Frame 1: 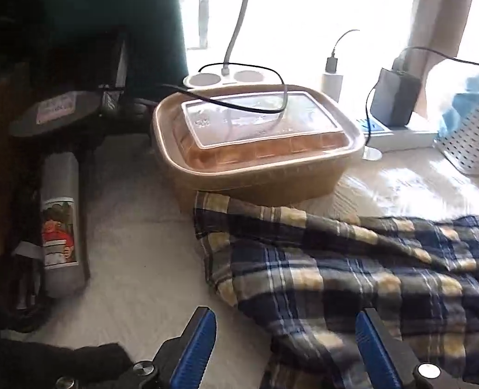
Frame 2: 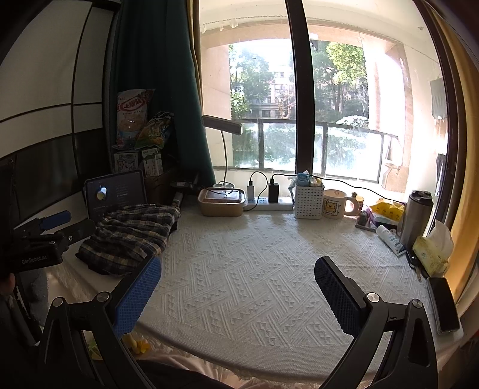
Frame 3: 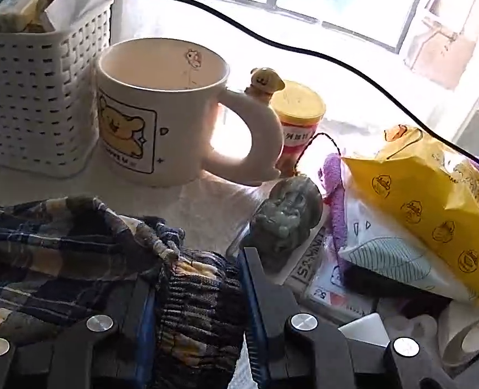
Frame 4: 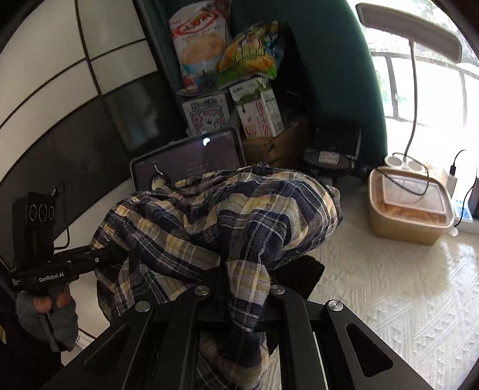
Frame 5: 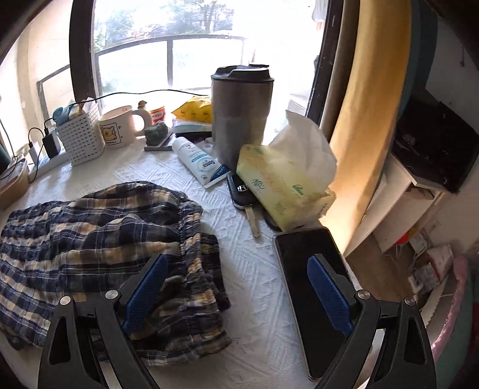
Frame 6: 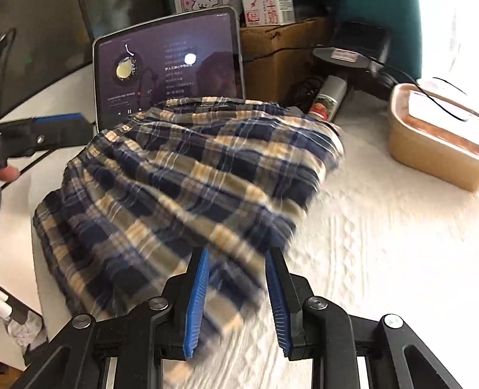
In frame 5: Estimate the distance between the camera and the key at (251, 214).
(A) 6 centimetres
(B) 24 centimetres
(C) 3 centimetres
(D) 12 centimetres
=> B
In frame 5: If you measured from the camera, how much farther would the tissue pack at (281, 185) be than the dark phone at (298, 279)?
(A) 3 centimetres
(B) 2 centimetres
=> A
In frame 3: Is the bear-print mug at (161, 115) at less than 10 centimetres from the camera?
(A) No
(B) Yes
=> A
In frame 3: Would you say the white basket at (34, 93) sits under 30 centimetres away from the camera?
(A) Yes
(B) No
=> A
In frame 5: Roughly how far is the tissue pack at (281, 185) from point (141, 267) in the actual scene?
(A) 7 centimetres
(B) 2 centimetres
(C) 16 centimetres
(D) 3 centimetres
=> C
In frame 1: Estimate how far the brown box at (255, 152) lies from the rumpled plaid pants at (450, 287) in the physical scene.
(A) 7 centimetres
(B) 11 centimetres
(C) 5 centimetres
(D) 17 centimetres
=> D
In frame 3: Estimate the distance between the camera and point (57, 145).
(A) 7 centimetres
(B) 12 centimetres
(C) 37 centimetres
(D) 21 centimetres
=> D
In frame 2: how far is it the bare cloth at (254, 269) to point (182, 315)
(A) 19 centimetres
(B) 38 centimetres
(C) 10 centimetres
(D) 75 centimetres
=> A
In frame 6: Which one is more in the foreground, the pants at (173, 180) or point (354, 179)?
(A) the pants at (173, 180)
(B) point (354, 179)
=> A
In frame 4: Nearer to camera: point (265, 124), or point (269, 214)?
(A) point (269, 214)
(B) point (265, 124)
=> A
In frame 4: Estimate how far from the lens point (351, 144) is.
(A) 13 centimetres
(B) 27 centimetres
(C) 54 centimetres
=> B
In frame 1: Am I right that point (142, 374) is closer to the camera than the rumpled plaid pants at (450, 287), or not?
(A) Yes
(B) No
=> A
